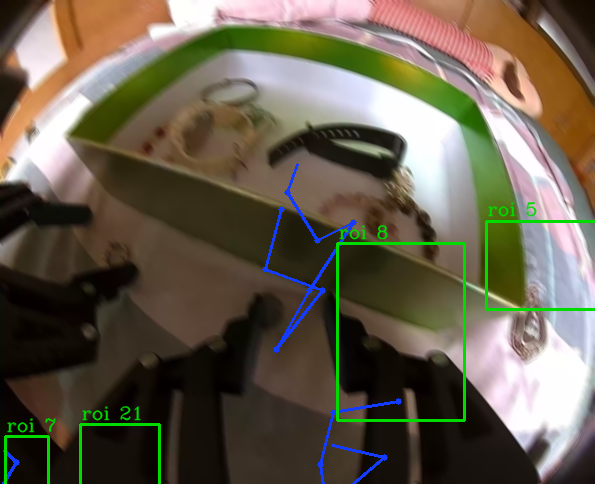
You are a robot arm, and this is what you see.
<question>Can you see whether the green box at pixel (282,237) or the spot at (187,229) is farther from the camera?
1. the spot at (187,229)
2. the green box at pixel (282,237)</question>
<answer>1.</answer>
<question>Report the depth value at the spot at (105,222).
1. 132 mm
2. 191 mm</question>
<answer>1.</answer>
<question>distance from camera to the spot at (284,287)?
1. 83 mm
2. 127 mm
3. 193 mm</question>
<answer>2.</answer>
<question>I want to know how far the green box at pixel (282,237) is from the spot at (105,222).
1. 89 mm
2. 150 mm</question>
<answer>2.</answer>
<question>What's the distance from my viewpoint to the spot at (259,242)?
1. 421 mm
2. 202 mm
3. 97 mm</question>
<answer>3.</answer>
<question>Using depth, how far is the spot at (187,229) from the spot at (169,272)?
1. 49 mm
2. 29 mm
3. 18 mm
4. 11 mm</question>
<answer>2.</answer>
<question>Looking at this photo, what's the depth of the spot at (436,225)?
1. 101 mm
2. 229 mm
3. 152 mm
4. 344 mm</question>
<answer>3.</answer>
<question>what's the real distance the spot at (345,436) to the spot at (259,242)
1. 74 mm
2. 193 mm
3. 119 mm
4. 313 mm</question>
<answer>3.</answer>
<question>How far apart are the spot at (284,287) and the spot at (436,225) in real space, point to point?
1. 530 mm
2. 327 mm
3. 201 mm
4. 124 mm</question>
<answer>4.</answer>
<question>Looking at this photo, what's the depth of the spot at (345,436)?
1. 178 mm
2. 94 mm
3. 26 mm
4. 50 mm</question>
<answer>2.</answer>
